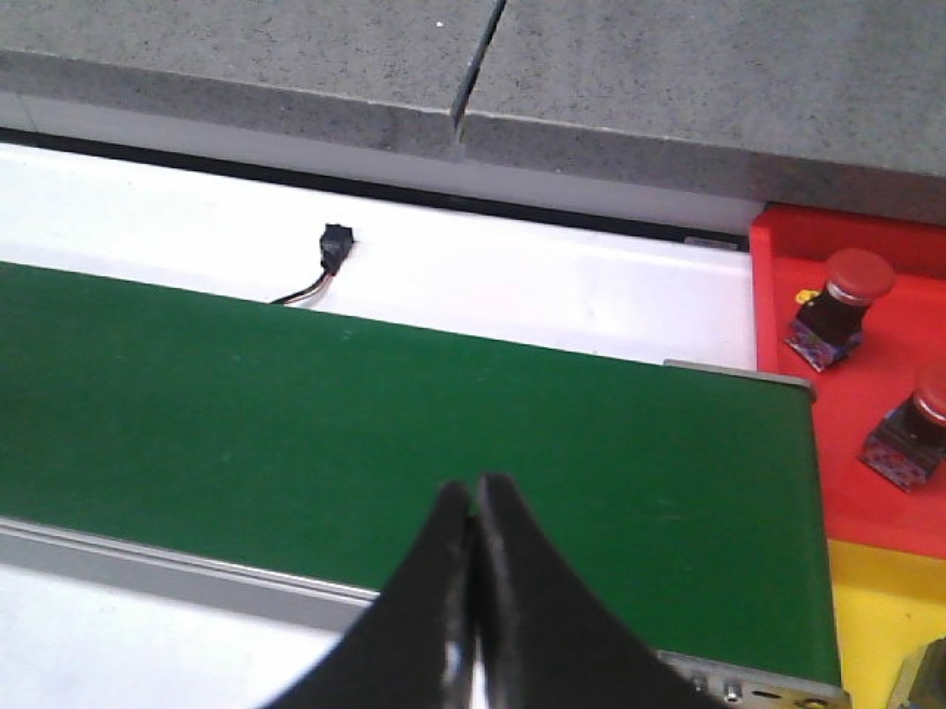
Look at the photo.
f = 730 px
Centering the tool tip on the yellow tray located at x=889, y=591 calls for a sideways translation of 8.4 inches to the right.
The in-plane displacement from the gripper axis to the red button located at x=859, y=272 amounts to 8.6 inches to the right and 1.6 inches down.
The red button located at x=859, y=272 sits 16.6 inches from the camera.
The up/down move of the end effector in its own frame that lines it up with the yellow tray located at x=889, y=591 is 7.3 inches down.
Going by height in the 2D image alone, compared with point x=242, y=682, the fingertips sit higher.
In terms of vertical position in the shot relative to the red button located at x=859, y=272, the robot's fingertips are further down.
